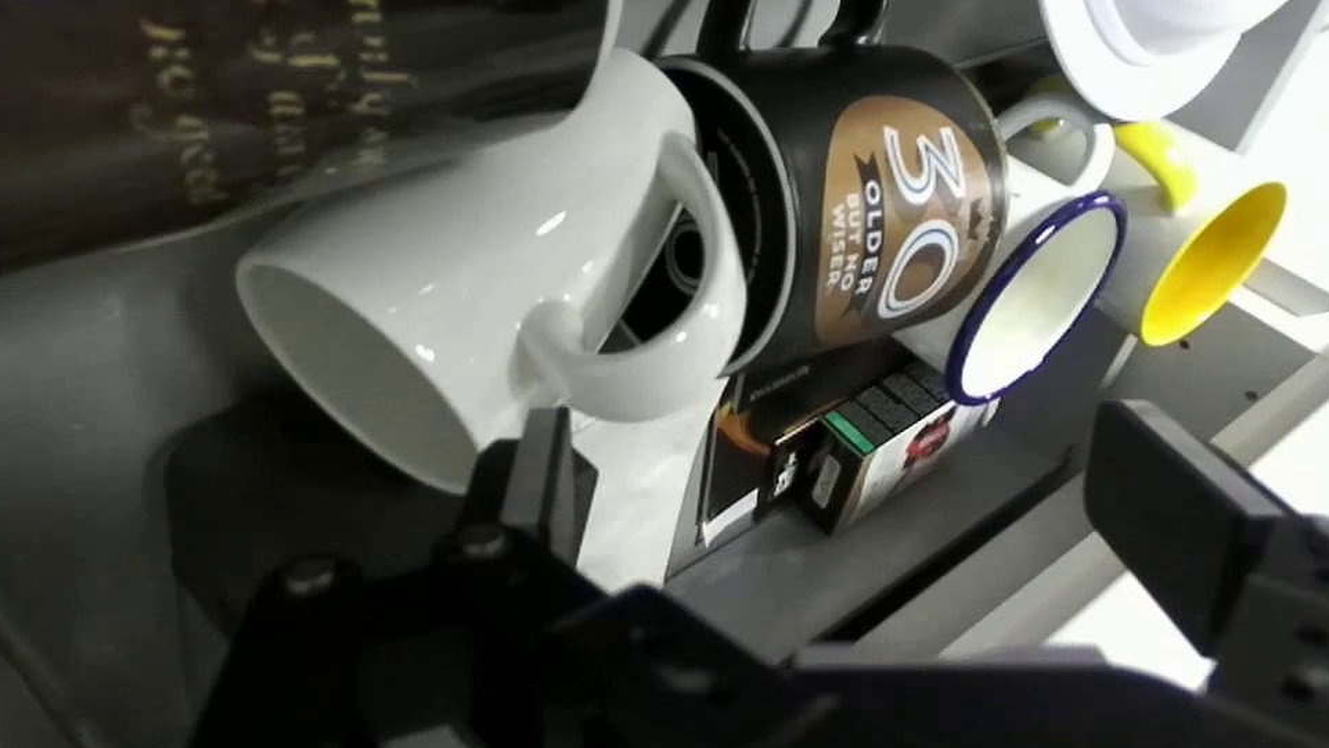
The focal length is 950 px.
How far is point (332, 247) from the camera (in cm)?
18.2
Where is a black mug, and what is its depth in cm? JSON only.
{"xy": [850, 146], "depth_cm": 23.0}
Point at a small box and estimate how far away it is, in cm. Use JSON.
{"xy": [881, 437], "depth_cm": 47.4}
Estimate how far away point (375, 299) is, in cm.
17.6
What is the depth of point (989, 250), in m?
0.27
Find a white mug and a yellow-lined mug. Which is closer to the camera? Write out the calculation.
White mug: at (438, 288), depth ≈ 18.0 cm
Yellow-lined mug: at (1207, 212), depth ≈ 35.5 cm
Depths: 18.0 < 35.5
Closer to the camera: white mug
